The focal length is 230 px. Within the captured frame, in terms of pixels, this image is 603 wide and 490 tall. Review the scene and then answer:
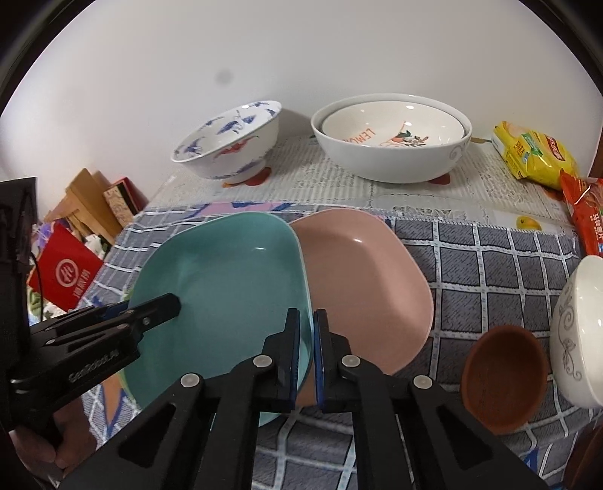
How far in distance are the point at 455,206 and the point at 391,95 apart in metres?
0.210

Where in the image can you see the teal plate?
(226, 278)

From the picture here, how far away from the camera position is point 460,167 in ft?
0.789

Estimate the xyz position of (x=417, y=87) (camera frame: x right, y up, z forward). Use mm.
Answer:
(171, 261, 257)

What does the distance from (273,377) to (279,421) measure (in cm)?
8.1

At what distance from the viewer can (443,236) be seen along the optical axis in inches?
7.14

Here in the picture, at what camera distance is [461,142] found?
0.164 meters

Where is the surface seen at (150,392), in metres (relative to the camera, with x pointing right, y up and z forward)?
(-0.100, -0.087, 0.105)

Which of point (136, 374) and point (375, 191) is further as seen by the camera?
point (375, 191)

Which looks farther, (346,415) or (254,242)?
(254,242)

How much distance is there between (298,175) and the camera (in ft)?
0.969

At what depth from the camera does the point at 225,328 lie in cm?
14.6

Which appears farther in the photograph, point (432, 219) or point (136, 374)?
point (432, 219)

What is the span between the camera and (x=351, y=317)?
0.163 metres

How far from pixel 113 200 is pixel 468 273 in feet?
2.975

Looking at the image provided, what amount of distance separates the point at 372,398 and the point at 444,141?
1.005 ft

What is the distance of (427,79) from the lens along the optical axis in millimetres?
241

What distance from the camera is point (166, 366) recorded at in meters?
0.129
